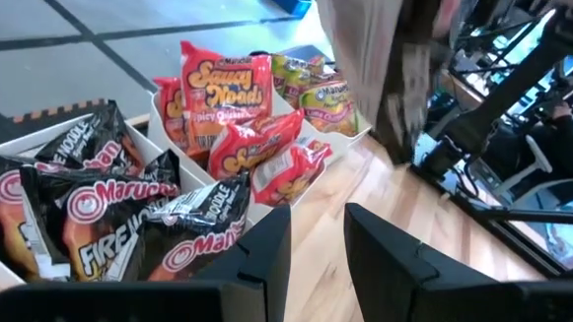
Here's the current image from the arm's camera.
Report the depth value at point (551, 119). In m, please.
About 2.038 m.
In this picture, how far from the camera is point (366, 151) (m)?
About 0.688 m.
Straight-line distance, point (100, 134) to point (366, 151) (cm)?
About 53.0 cm.
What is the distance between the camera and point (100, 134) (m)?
About 0.277 m.
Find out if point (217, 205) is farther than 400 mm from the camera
No.
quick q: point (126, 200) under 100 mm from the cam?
No.
